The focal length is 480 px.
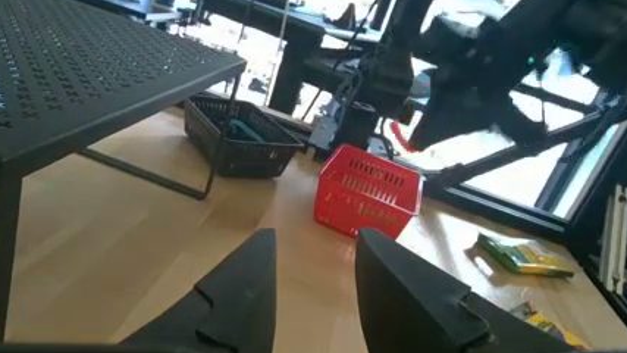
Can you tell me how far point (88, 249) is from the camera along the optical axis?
1.206 ft

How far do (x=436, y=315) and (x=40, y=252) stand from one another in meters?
0.359

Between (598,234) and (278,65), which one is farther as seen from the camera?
(278,65)

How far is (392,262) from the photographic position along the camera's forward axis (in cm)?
8.8

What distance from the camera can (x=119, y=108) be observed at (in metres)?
0.231

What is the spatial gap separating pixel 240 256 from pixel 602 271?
0.712m

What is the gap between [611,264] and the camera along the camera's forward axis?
2.185ft

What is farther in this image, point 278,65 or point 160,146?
point 278,65

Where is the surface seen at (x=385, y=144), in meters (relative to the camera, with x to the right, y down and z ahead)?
(0.109, -0.050, 0.755)

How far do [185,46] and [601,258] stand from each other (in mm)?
613

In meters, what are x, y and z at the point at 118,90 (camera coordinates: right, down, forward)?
(-0.108, -0.048, 0.254)

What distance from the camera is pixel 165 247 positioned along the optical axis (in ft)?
1.327

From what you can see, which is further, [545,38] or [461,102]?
[461,102]

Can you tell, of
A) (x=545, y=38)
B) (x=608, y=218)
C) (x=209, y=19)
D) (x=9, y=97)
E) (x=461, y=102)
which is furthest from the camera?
(x=209, y=19)

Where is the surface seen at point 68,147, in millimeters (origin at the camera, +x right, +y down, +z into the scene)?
(-103, -12, 190)

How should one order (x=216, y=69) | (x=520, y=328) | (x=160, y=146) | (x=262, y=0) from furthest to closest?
(x=262, y=0), (x=160, y=146), (x=216, y=69), (x=520, y=328)

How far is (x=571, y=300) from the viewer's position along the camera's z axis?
0.592m

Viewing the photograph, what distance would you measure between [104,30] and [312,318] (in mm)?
292

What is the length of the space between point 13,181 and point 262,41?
4.060ft

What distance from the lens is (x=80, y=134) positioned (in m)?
0.196

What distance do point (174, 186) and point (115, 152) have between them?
9.3 centimetres

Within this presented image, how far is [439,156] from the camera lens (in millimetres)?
794

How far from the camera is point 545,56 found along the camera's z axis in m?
0.458
